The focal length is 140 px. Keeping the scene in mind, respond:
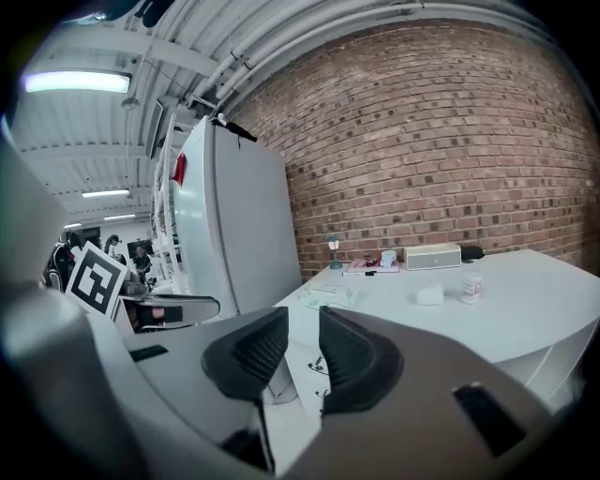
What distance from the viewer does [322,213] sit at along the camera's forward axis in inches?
34.08

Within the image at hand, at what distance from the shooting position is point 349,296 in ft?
1.249

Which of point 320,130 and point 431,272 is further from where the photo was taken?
point 320,130

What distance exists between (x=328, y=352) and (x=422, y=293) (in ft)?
1.191

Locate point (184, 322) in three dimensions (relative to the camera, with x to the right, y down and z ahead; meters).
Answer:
(-0.140, 0.099, 0.126)

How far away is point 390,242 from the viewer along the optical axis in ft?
2.240

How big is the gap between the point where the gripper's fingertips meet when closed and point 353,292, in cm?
35.6

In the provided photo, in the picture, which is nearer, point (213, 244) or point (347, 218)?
point (213, 244)

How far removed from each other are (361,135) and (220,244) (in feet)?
2.947

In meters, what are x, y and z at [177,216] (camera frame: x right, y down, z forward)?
(-0.693, -0.128, 0.638)

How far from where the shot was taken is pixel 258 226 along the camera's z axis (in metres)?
0.662

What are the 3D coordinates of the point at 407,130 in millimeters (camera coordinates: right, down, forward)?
(553, -570, 535)

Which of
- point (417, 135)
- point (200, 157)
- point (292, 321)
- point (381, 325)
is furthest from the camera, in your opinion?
point (417, 135)

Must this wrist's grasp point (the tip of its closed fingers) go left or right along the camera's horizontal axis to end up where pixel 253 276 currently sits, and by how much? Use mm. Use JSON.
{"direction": "left", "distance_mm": 211}

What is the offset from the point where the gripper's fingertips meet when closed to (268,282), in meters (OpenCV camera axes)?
(-0.161, 0.166, 0.579)

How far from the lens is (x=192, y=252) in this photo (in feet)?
1.869

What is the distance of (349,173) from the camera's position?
0.743m

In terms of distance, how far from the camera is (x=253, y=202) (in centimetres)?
64.4

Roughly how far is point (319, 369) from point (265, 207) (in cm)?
69.7

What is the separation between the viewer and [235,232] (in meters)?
0.555

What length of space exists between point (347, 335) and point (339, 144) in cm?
92.7

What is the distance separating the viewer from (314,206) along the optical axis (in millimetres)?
886

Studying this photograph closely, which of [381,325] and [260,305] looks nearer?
[381,325]

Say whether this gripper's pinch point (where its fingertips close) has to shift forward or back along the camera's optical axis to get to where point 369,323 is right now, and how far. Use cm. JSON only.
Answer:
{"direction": "back", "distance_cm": 3.1}

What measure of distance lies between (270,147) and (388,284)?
3.895 feet

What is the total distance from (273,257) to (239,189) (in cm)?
37.1

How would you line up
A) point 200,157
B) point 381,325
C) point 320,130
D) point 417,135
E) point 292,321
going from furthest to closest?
point 320,130, point 417,135, point 200,157, point 292,321, point 381,325
